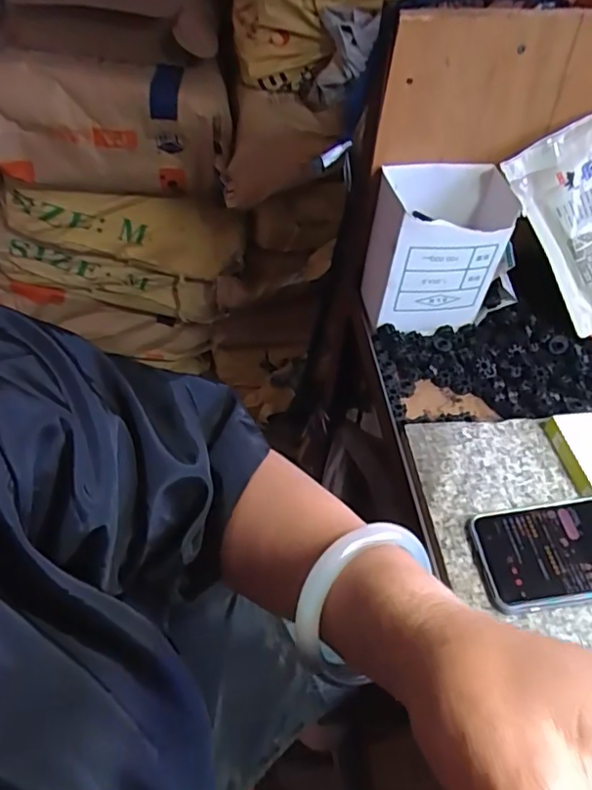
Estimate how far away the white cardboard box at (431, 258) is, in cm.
58.4
